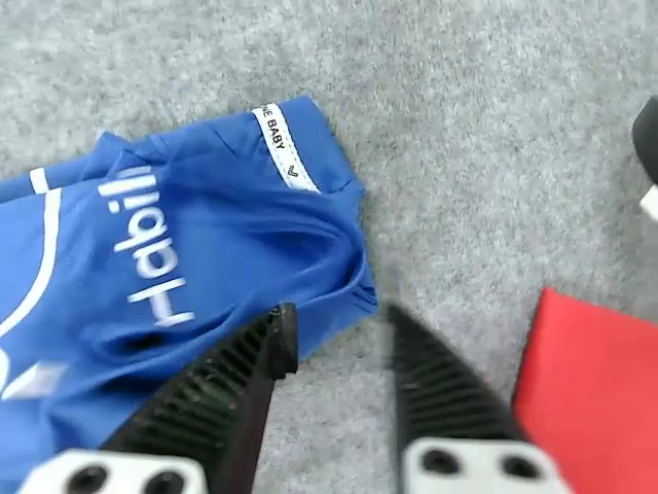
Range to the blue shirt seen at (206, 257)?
19.9 cm.
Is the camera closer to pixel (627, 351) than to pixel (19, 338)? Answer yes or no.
No.
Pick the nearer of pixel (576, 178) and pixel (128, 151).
Pixel (128, 151).
